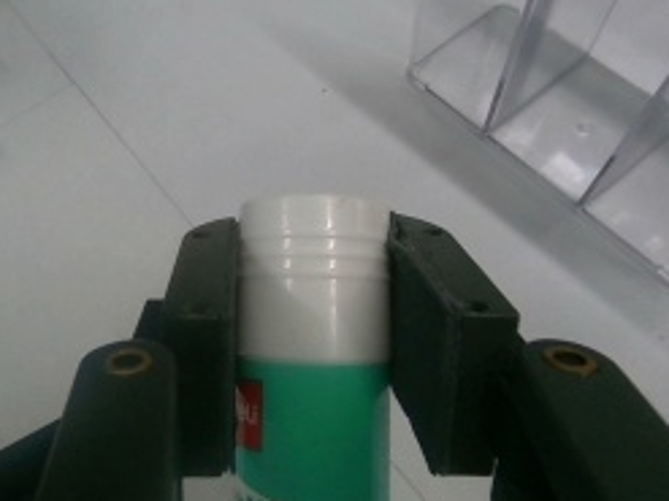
From the camera's viewpoint, the closer of the green-and-white plastic glue stick at pixel (310, 369) and pixel (613, 25) is the green-and-white plastic glue stick at pixel (310, 369).
Between pixel (499, 147) and pixel (499, 17), the lens is nearest to pixel (499, 17).
Pixel (385, 101) sits deeper in the scene than pixel (475, 52), by 4 cm.
Pixel (499, 147) lies at a distance from pixel (385, 101) of about 5 cm.
Pixel (88, 161) appears at a camera distance of 22 cm.
